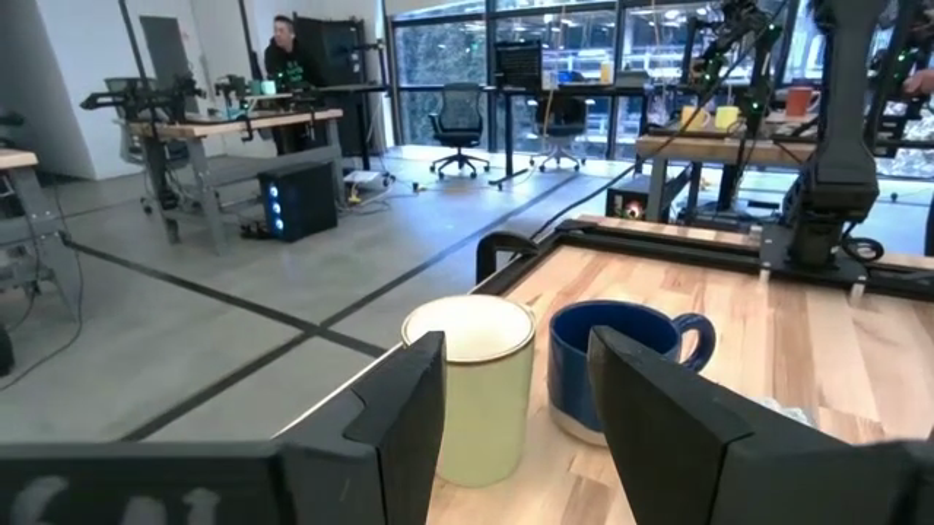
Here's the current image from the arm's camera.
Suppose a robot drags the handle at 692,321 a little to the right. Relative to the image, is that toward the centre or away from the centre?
away from the centre

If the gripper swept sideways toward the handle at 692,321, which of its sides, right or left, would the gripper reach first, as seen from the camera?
left

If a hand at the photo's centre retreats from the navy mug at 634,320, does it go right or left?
left

